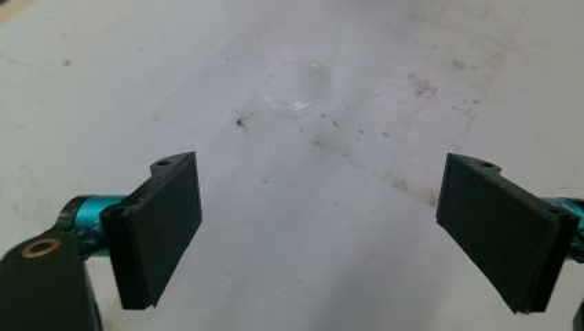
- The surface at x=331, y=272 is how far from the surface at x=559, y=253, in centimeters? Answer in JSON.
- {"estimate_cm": 9.4}
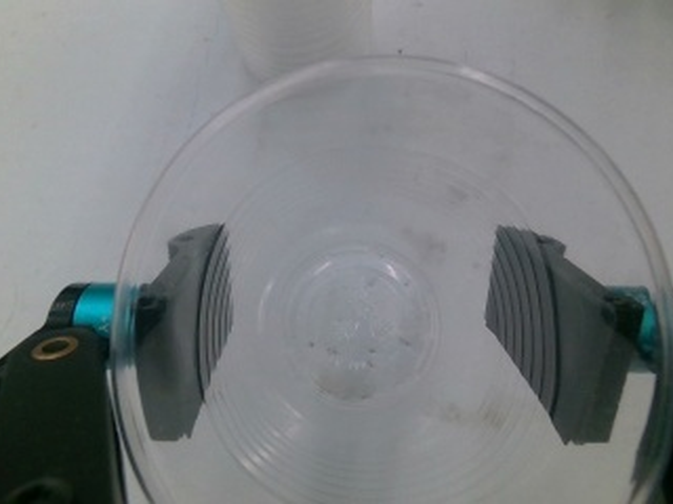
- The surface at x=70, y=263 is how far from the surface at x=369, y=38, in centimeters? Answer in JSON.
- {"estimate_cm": 18.4}
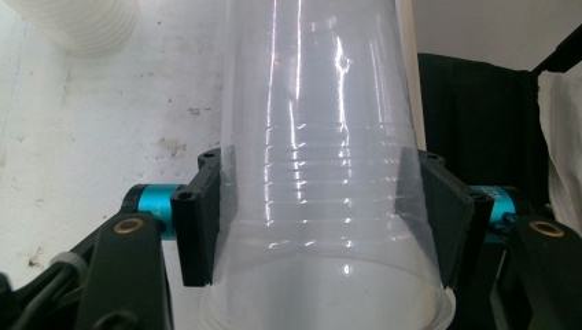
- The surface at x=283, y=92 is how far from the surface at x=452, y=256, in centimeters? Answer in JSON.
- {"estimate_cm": 10.4}
